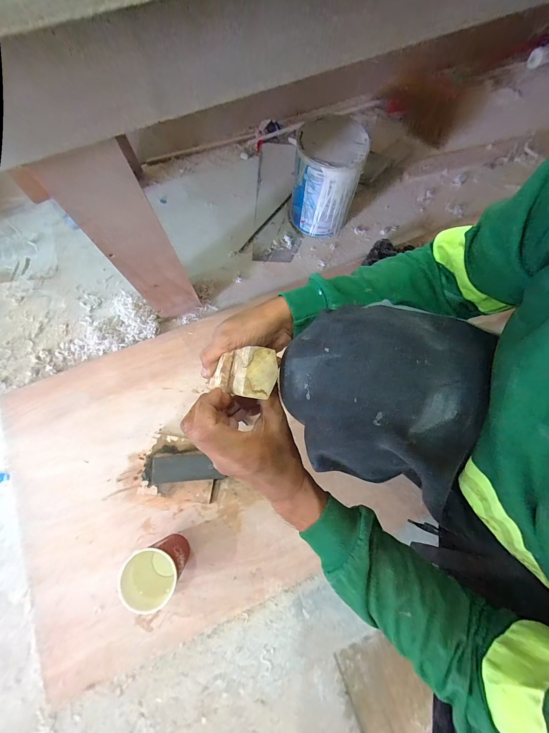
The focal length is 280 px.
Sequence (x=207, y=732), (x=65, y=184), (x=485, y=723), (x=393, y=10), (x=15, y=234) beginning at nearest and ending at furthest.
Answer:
(x=485, y=723) < (x=393, y=10) < (x=65, y=184) < (x=207, y=732) < (x=15, y=234)

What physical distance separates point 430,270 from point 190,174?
84.2 cm

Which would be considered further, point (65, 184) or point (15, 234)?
point (15, 234)

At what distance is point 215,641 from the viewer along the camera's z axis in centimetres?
53.2

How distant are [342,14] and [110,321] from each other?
0.68 m

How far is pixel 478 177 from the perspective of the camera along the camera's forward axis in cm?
87.7

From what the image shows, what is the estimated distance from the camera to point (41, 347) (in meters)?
0.70

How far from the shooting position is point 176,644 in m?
0.53

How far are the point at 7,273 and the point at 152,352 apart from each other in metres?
0.51

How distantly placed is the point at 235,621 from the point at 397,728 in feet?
1.18

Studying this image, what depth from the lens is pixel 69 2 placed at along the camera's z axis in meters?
0.17

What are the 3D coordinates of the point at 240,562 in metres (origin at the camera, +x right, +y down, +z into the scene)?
(-0.067, 0.389, 0.552)

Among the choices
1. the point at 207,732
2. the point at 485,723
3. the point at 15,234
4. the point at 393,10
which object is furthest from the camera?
the point at 15,234

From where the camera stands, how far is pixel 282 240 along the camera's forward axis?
0.78m

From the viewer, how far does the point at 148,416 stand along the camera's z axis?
0.63 metres

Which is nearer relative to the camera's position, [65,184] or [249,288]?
[65,184]

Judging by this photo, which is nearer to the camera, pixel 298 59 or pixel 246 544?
pixel 298 59

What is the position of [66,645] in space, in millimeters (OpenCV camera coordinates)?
(-384, 514, 513)

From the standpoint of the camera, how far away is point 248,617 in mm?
538

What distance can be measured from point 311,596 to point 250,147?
3.976 ft

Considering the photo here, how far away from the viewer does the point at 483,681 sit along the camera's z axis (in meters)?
0.24

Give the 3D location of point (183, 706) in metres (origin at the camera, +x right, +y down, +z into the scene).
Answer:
(-0.163, 0.612, 0.500)

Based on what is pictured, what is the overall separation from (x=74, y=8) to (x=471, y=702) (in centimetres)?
58.3
